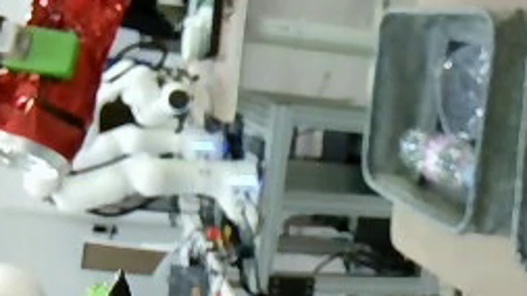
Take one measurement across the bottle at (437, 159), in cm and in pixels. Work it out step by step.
True size ≈ 5.8 cm
Edges: (427, 180), (450, 136)
Apparent size = √((450 − 427)² + (180 − 136)²) = 50 px
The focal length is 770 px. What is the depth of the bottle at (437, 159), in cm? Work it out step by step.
Depth = focal length × true size / apparent size = 770 × 5.8 / 50 = 89.3 cm
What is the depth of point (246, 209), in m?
2.254
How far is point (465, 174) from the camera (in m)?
0.804
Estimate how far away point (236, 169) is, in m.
2.274
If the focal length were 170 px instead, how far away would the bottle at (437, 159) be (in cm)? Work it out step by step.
Depth = focal length × true size / apparent size = 170 × 5.8 / 50 = 19.7 cm
